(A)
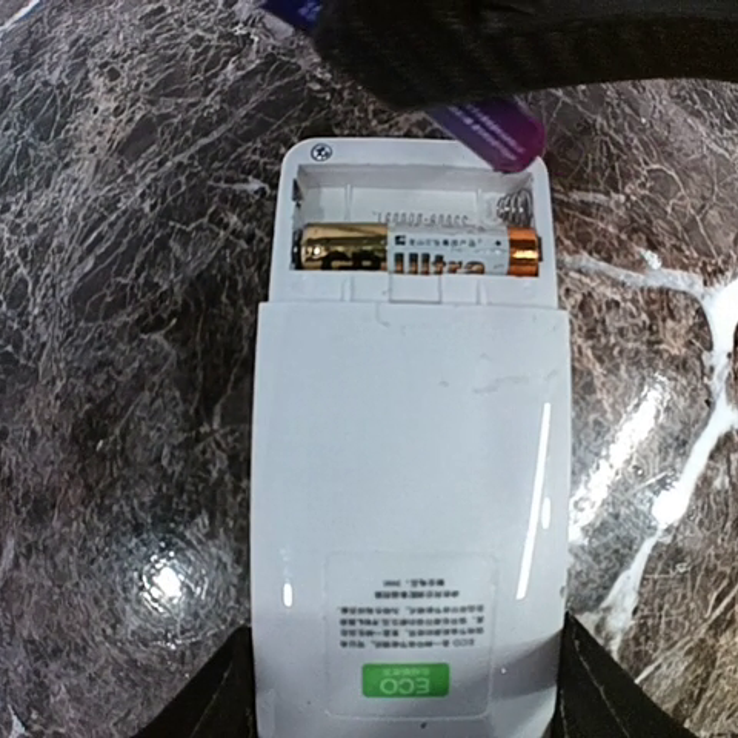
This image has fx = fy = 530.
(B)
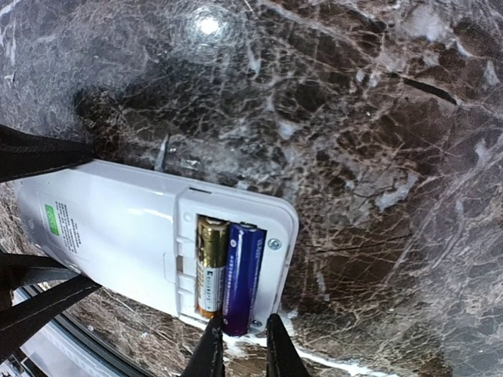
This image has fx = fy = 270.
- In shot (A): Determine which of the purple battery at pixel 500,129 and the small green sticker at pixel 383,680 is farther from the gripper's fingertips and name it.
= purple battery
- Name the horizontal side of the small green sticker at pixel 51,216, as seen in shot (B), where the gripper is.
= right
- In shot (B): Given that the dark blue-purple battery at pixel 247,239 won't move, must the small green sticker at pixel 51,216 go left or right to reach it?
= right
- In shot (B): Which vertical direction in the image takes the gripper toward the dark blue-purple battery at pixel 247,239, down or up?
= up
